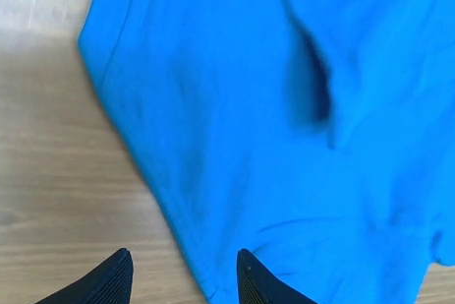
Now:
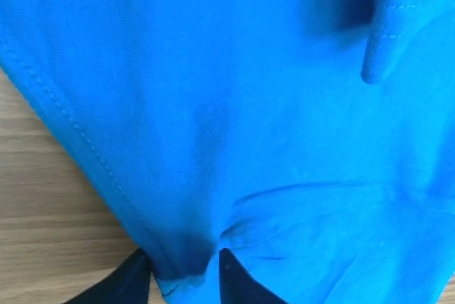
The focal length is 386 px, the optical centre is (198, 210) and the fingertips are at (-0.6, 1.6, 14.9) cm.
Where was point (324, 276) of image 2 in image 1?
[323, 291]
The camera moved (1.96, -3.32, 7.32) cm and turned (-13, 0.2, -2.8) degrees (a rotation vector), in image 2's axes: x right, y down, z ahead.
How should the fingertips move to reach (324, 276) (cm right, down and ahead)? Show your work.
In image 1: (323, 291)
Lens distortion: small
Without the rotation = (323, 291) rotated by (13, -0.2, 2.8) degrees = (317, 208)
Shift in y = 208 - 276 = -68 px
Pixels from centre = 208 - 210 = -2 px
Depth = (focal length · move down - pixels from centre · move ahead) / shift = (386 · (-3.32) - (-2) · 7.32) / (-68) = (-1281.52 - (-14.64)) / (-68) = -1266.88 / (-68) = 18.6 cm
Right of the camera = (x - centre x) · depth / focal length = (324 - 198) · 18.6 / 386 = 6.1 cm
Down from the camera = (y - centre y) · depth / focal length = (276 - 210) · 18.6 / 386 = 3.2 cm
From the fingertips = (right, down, depth) - fingertips = (6.1, 3.2, 18.6) - (-0.6, 1.6, 14.9) = (6.7, 1.6, 3.7) cm
If I closed now, would that point be between the fingertips? no
